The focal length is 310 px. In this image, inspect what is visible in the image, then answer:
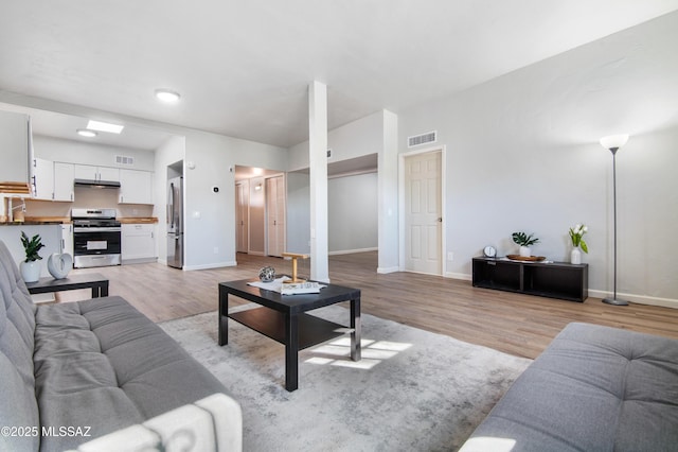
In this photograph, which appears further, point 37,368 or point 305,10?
point 305,10

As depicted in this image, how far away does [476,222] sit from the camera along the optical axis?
14.8ft

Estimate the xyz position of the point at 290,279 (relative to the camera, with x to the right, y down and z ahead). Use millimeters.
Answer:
(-353, 392, 2271)

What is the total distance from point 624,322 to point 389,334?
2084mm

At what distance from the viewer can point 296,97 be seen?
4707mm

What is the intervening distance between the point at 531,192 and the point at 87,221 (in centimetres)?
816

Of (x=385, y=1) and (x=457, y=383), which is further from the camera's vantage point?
(x=385, y=1)

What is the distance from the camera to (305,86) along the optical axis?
436cm

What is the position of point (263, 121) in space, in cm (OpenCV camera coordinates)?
(-139, -192, 569)

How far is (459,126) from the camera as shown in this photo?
184 inches

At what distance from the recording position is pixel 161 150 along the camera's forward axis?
23.0ft

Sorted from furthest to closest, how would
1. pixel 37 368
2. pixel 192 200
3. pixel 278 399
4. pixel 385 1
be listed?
pixel 192 200
pixel 385 1
pixel 278 399
pixel 37 368

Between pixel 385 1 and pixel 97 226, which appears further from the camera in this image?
pixel 97 226

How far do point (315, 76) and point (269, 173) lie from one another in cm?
431

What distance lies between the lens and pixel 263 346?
88.0 inches

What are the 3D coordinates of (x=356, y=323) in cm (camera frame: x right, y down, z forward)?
(11, 62, 197)

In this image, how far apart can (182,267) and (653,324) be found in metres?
6.52

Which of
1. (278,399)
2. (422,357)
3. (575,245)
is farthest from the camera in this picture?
(575,245)

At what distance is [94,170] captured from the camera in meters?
6.67

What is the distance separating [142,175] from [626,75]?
28.4 feet

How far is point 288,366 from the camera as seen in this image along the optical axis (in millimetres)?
1618

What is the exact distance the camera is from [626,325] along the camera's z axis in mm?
2590

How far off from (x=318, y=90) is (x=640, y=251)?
4161 mm
